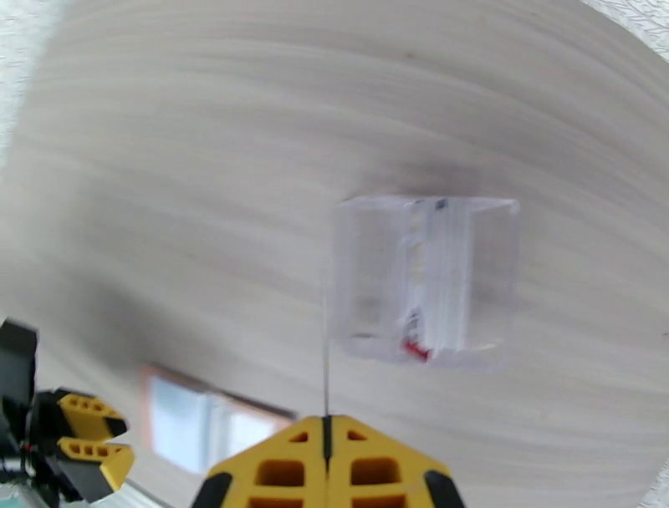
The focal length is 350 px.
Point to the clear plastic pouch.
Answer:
[426, 280]

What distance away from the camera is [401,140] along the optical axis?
25.5cm

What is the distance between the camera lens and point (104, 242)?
0.304 meters

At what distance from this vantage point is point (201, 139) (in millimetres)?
283

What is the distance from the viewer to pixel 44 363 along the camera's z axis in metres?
0.333

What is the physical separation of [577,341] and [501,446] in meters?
0.110

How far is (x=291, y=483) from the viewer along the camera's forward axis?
2.85 inches

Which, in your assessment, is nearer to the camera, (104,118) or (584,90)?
(584,90)

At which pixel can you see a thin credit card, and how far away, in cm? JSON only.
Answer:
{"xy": [324, 335], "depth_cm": 26.7}

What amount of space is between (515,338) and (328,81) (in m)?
0.255

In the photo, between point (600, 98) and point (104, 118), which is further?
point (104, 118)

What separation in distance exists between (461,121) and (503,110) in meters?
0.040

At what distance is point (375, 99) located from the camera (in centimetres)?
25.8

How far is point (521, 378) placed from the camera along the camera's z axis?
9.45 inches

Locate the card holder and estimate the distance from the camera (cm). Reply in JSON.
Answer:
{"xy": [208, 418], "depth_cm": 27.4}

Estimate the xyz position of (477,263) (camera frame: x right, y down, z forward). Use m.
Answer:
(0.107, 0.003, 0.247)

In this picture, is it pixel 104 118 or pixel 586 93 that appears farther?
pixel 104 118

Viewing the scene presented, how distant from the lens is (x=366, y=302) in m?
0.261

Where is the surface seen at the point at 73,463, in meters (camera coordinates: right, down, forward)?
(-0.180, 0.142, 0.153)

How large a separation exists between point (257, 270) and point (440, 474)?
23.3cm
